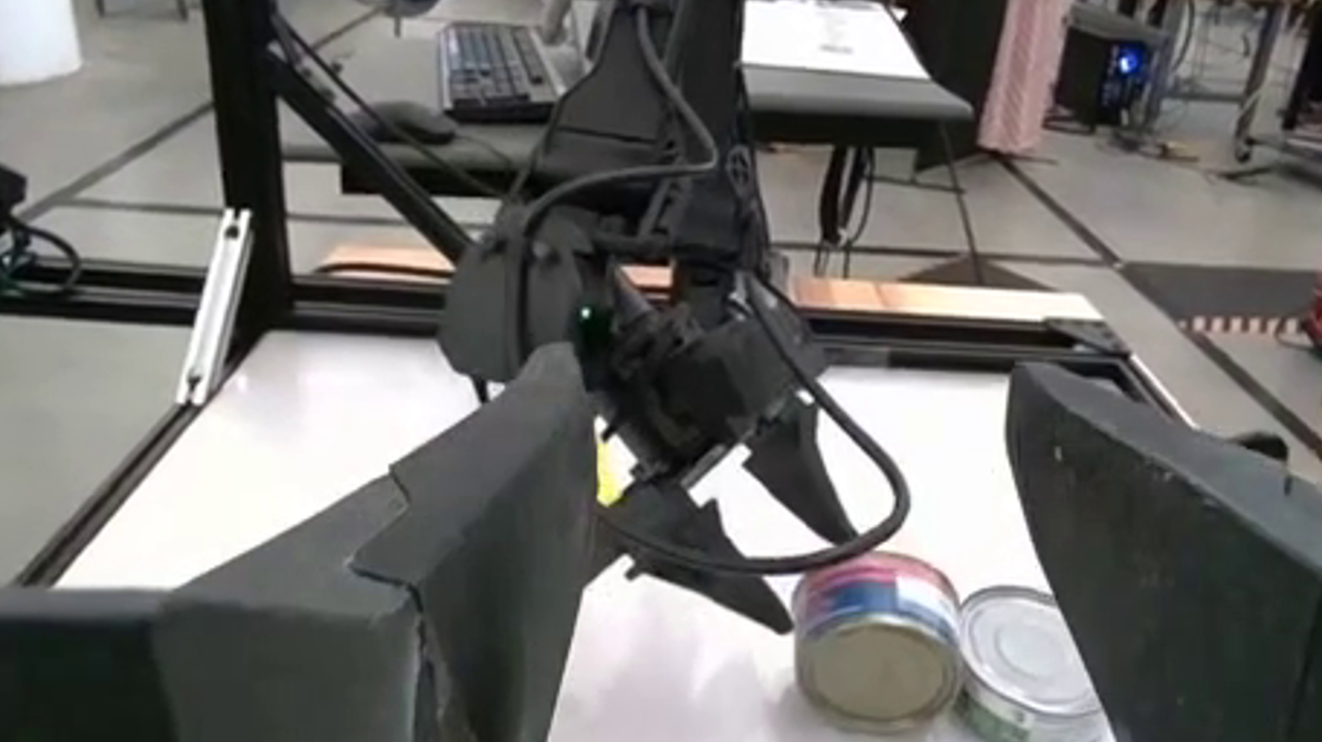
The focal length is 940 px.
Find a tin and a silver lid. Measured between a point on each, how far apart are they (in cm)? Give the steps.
Tin: pixel (876, 604), depth ≈ 45.2 cm
Silver lid: pixel (1024, 665), depth ≈ 47.6 cm
Offset in the image plane ≈ 9.0 cm
Depth offset = 47.6 − 45.2 = 2.4 cm
Total distance = √(offset in the image plane² + depth offset²) = √(9.0² + 2.4²) = 9.3 cm
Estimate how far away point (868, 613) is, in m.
0.449
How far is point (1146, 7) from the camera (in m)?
5.096
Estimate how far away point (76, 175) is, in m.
3.076
